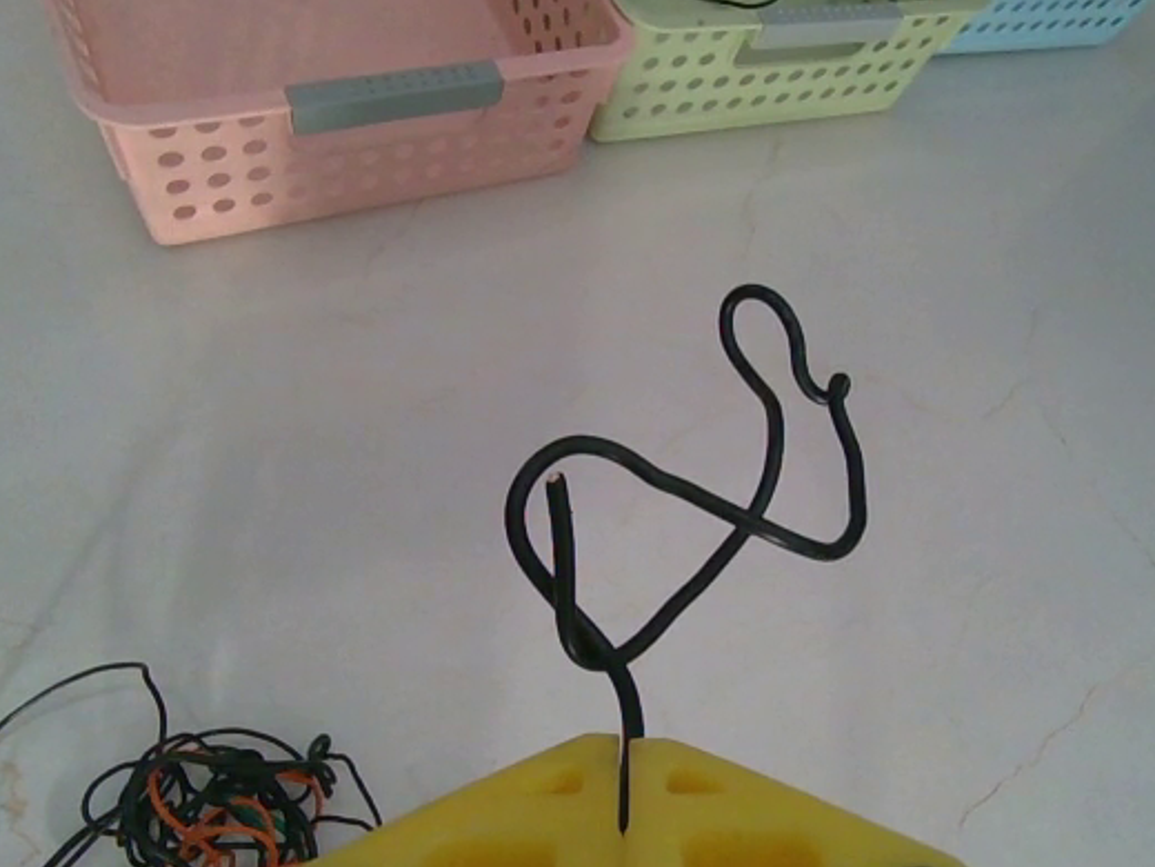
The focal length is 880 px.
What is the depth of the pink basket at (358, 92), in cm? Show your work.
Actual span ≈ 19.8 cm
Edge pixels: (72, 84), (611, 84)
Span in the image = 611 - 72 = 539 px
Distance from the camera = focal length × actual span / span in the image = 880 × 19.8 / 539 = 32.3 cm
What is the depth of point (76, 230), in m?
0.351
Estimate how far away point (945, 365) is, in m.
0.435
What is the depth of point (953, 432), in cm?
41.9
